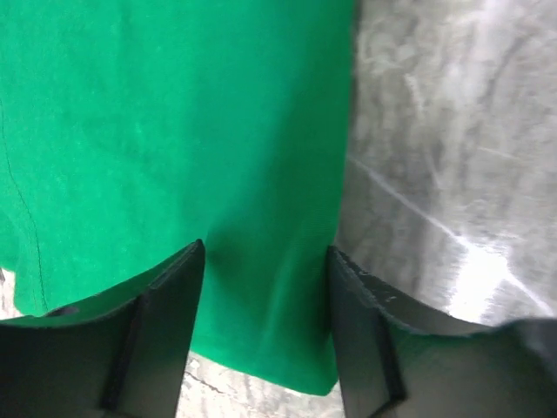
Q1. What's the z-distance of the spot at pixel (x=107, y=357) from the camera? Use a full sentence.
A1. The photo places the spot at pixel (x=107, y=357) at a depth of 2.6 in.

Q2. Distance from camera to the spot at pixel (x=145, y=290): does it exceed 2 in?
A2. yes

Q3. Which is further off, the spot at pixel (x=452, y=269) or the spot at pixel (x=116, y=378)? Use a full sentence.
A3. From the camera's viewpoint, the farther of the spot at pixel (x=452, y=269) and the spot at pixel (x=116, y=378) is the spot at pixel (x=452, y=269).

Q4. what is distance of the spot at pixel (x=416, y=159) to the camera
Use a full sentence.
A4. The depth at the spot at pixel (x=416, y=159) is 5.4 in.

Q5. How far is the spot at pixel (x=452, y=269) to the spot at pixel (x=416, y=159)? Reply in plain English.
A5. Straight-line distance, the spot at pixel (x=452, y=269) to the spot at pixel (x=416, y=159): 1.8 in.

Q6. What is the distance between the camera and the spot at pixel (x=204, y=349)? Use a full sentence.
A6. The estimated depth of the spot at pixel (x=204, y=349) from the camera is 6.5 in.

